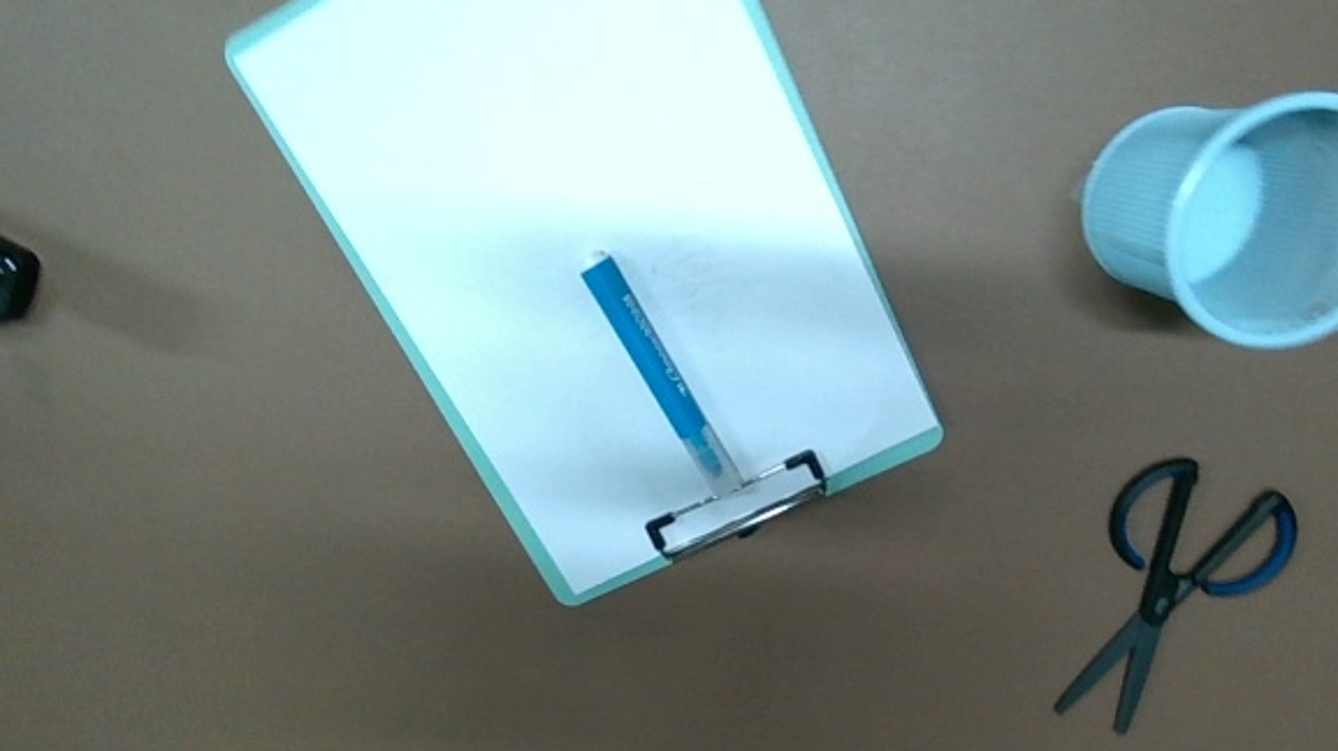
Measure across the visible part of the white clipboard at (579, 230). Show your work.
Physical size: about 22.2 cm
Endpoints: (386, 321), (810, 123)
Size in pixels = sqrt((810 - 386)^2 + (321 - 123)^2) = 468 px
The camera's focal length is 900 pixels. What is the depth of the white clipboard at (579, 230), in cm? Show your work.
Distance from the camera = focal length * physical size / size in pixels = 900 * 22.2 / 468 = 42.7 cm
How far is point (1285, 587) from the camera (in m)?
0.475
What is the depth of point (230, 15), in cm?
39.0
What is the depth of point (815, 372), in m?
0.439
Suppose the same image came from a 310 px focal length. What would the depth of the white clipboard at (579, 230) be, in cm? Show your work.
Distance from the camera = focal length * physical size / size in pixels = 310 * 22.2 / 468 = 14.7 cm
